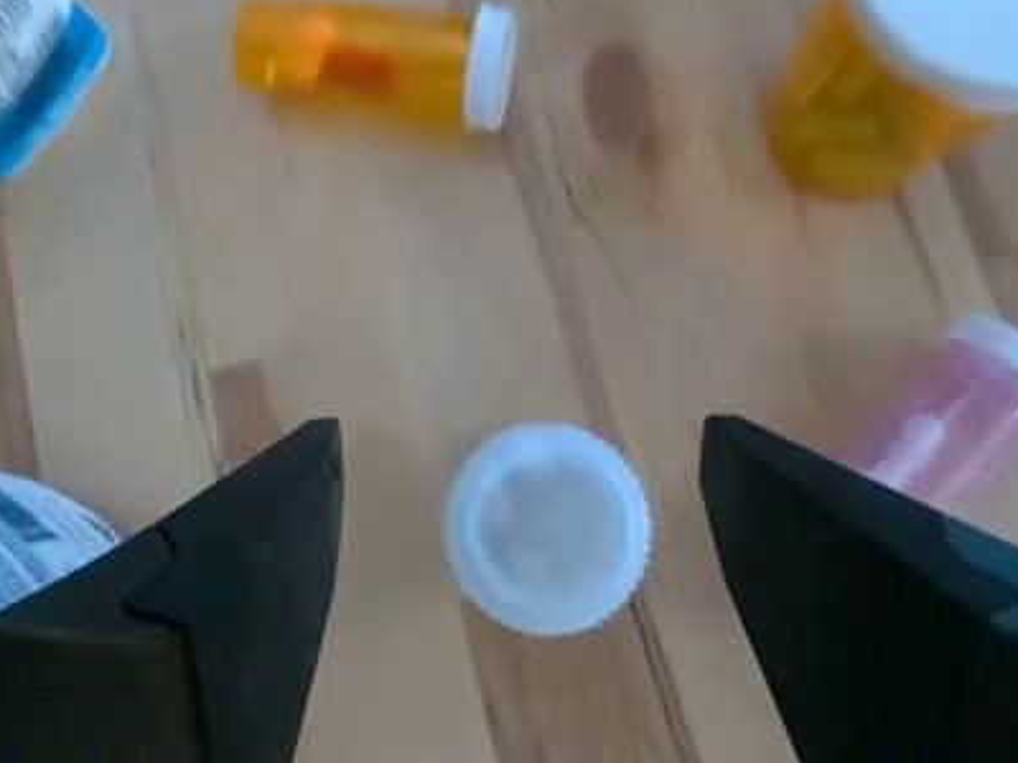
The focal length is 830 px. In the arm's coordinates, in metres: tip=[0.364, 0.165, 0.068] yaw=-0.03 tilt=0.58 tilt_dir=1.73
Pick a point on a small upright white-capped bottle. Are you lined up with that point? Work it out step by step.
Small upright white-capped bottle: at (548, 522)
Spot straight below the gripper: (542, 455)
Error right in the picture ≈ 0.000 m
Error up in the picture ≈ -0.010 m
Picture right, in the arm's axes = (cos(yaw), sin(yaw)) = (cos(-0.03), sin(-0.03)) = (1.000, -0.030)
Picture up, in the arm's axes = (-sin(yaw), cos(yaw)) = (0.030, 1.000)
Move = error right × picture right + error up × picture up = 0.000 × (1.000, -0.030) + (-0.010) × (0.030, 1.000) = (0.000, -0.010) m
New position = tip + move = (0.364, 0.165) + (0.000, -0.010) = (0.364, 0.155) m
Length of the move = √(0.000² + (-0.010)²) = 0.010 m
Lined up (within 0.02 m)? 0.010 < 0.02, so yes
